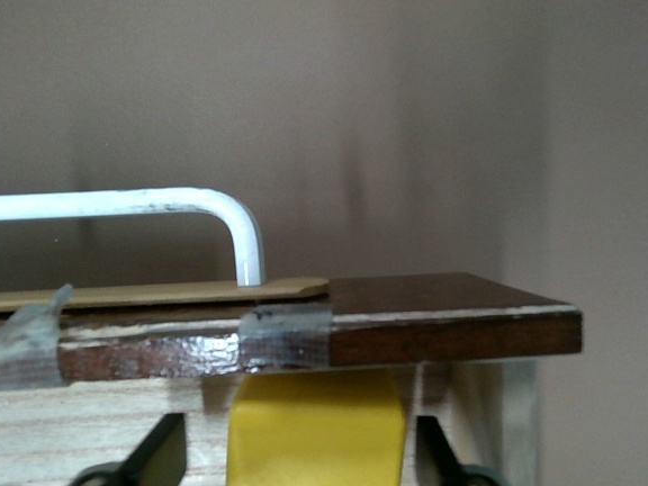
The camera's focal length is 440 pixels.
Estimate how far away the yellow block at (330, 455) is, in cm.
12.6
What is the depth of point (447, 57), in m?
0.260
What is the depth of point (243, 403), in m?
0.125
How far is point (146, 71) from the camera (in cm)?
25.9
